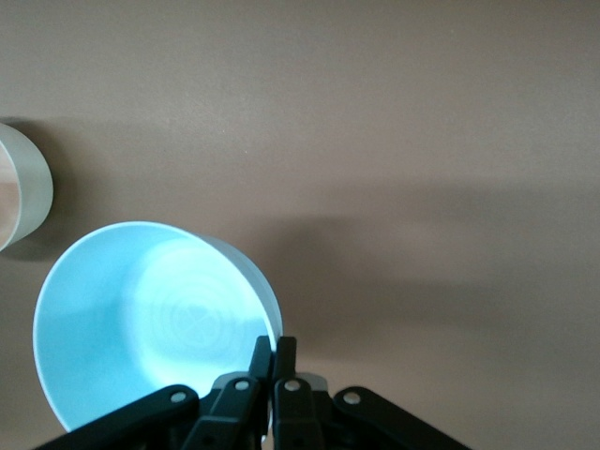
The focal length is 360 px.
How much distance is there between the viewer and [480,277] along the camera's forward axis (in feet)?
0.926

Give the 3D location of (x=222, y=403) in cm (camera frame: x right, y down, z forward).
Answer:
(-2.4, 5.3, 10.8)

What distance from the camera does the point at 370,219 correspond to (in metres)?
0.284

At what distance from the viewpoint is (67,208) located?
12.26 inches

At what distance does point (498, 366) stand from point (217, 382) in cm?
26.0

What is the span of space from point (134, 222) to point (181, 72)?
0.176m

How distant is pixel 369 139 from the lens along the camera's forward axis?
274 mm

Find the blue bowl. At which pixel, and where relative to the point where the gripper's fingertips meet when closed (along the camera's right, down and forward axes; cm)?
[140, 319], offset (-7.7, -1.0, 3.1)

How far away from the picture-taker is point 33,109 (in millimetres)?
299

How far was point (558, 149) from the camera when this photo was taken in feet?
0.858

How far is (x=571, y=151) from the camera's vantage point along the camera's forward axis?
0.856 feet

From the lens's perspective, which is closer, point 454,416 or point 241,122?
point 241,122

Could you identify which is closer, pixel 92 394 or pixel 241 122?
pixel 92 394

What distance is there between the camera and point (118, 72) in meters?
0.286

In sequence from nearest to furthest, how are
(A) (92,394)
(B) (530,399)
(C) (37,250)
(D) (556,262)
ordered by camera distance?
(A) (92,394)
(D) (556,262)
(B) (530,399)
(C) (37,250)

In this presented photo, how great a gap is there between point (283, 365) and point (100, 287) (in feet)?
0.355

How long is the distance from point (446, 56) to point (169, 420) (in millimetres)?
276

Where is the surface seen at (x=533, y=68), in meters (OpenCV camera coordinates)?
(0.164, -0.112, 0.254)
